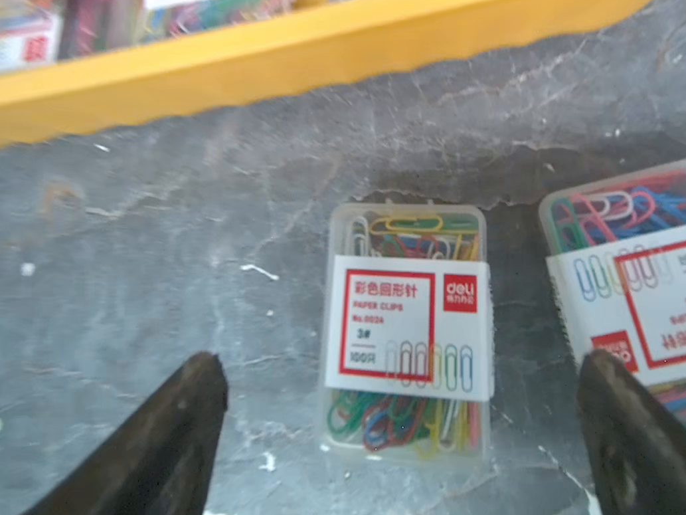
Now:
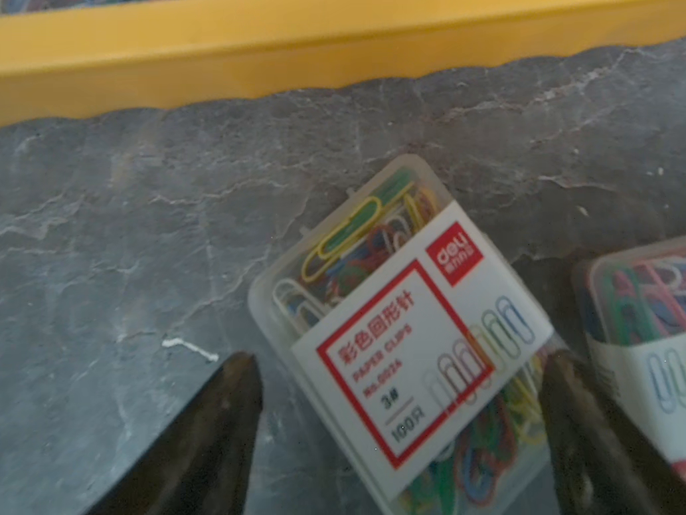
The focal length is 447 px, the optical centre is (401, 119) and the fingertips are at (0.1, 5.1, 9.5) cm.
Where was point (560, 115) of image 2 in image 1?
[531, 93]
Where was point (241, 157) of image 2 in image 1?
[291, 139]
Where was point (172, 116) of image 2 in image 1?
[244, 112]
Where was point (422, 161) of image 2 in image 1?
[420, 135]
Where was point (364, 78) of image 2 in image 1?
[369, 73]
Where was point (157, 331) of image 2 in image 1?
[238, 260]
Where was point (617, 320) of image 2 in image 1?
[557, 239]
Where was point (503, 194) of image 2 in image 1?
[484, 156]
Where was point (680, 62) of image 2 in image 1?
[636, 43]
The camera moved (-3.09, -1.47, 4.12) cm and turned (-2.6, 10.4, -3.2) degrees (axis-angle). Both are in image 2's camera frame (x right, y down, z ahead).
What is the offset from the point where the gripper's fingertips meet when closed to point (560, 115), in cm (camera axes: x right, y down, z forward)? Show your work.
In image 1: (531, 93)
Lens distortion: small
Corrected for the turn = (531, 93) rotated by (2.6, -10.4, 3.2) degrees = (449, 79)
Parallax in x = 449 - 560 = -111 px
Pixels from centre = 449 - 401 = 48 px
Depth = (focal length * move right - pixels from centre * move ahead) / parallax = (447 * (-3.09) - 48 * 4.12) / (-111) = (-1381.23 - 197.76) / (-111) = -1578.99 / (-111) = 14.2 cm
Right of the camera = (x - centre x) * depth / focal length = (560 - 401) * 14.2 / 447 = 5.1 cm
Down from the camera = (y - centre y) * depth / focal length = (115 - 119) * 14.2 / 447 = -0.1 cm
From the fingertips = (right, down, depth) - fingertips = (5.1, -0.1, 14.2) - (0.1, 5.1, 9.5) = (5.0, -5.2, 4.7) cm
Between the fingers? no
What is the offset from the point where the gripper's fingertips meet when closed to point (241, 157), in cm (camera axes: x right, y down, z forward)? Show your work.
In image 1: (291, 139)
Lens distortion: small
Corrected for the turn = (291, 139) rotated by (2.6, -10.4, 3.2) degrees = (200, 110)
Parallax in y = 110 - 157 = -47 px
Pixels from centre = 110 - 119 = -9 px
Depth = (focal length * move down - pixels from centre * move ahead) / parallax = (447 * (-1.47) - (-9) * 4.12) / (-47) = (-657.09 - (-37.08)) / (-47) = -620.01 / (-47) = 13.2 cm
Right of the camera = (x - centre x) * depth / focal length = (241 - 401) * 13.2 / 447 = -4.7 cm
Down from the camera = (y - centre y) * depth / focal length = (157 - 119) * 13.2 / 447 = 1.1 cm
From the fingertips = (right, down, depth) - fingertips = (-4.7, 1.1, 13.2) - (0.1, 5.1, 9.5) = (-4.8, -4.0, 3.7) cm
Between the fingers? no
